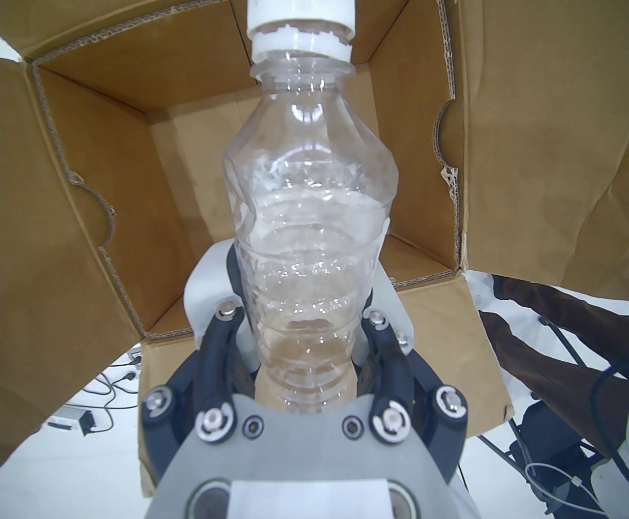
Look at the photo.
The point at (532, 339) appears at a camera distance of 1213 mm.
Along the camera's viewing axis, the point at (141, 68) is 186 mm out.
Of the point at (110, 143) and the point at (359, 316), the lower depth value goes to the point at (359, 316).
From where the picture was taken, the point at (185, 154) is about 303 mm away.
